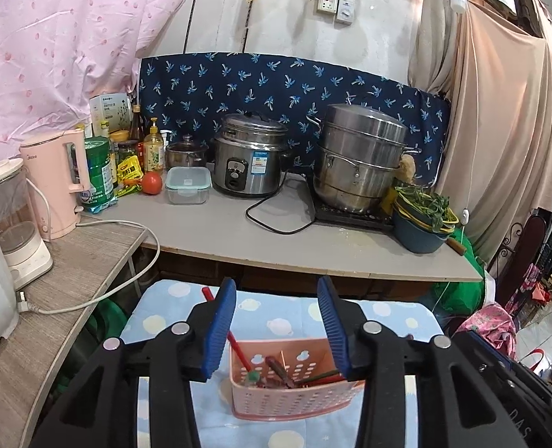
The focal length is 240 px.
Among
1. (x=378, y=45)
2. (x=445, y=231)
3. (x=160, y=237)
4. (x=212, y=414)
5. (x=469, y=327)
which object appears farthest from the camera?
(x=378, y=45)

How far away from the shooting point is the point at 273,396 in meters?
0.213

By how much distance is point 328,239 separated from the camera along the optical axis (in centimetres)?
67.6

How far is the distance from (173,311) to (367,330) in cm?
44.0

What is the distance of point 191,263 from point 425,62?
130.0 cm

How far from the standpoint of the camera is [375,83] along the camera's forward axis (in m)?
0.837

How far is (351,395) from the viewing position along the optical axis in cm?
26.3

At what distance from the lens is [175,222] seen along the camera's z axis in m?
0.622

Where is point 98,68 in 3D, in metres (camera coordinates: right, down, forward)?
(-0.652, -0.566, 0.557)

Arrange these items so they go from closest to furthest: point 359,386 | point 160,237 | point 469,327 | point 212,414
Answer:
1. point 359,386
2. point 212,414
3. point 160,237
4. point 469,327

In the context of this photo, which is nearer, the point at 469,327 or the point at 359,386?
the point at 359,386

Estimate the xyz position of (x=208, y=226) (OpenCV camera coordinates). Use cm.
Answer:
(-18.2, 0.7, 63.4)

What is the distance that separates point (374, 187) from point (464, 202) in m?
0.602

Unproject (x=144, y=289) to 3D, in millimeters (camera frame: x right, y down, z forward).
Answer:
(-396, 199, 633)

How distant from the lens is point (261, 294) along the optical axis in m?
0.503

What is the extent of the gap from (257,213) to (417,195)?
0.494 m

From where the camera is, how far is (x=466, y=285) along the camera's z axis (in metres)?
0.725

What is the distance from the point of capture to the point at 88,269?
368 millimetres

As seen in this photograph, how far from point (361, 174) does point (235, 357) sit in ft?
1.936

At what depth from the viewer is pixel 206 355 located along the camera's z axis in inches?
2.71

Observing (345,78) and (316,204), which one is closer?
(316,204)

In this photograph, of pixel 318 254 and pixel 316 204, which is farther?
pixel 316 204

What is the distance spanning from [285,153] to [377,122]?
13.00 inches
